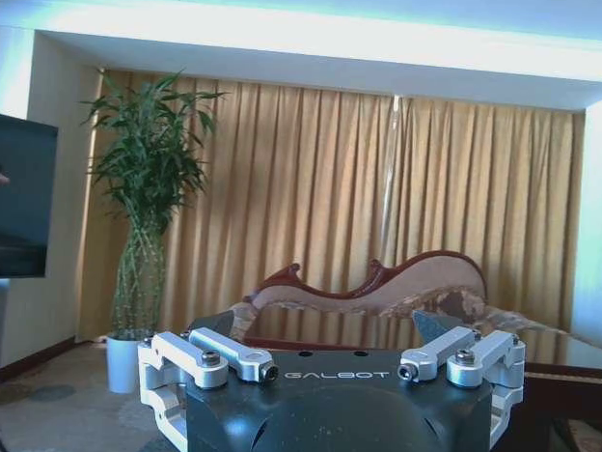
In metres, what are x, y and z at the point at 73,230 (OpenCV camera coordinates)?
(-1.837, 0.035, 3.075)

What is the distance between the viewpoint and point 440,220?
3261mm

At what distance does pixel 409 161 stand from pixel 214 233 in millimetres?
1782

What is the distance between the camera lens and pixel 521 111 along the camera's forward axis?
3300mm

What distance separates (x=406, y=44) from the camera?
244.7 cm

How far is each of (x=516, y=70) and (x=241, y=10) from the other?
182.6 cm

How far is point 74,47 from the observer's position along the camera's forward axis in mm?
2708

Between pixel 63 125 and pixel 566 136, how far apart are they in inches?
161.52

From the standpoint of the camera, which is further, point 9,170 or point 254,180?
point 254,180

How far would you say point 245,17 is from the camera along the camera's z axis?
245.1 cm

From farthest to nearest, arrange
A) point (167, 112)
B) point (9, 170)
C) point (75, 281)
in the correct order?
point (75, 281) > point (167, 112) > point (9, 170)

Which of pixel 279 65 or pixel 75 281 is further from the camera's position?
pixel 75 281

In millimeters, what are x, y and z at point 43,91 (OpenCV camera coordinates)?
(-1753, -919, 2601)

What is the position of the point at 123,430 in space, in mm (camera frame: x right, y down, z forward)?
(-942, 1087, 2006)

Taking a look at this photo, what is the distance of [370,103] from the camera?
326.3cm

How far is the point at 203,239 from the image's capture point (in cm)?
323.4

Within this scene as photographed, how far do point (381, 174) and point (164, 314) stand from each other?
85.61 inches

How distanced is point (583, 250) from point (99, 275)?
149.98 inches

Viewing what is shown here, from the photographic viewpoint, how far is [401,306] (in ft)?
7.989

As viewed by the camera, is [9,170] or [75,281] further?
[75,281]

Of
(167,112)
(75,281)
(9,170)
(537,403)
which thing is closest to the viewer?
(537,403)

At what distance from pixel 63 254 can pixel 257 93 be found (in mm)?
2031

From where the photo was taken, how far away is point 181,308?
321.5cm
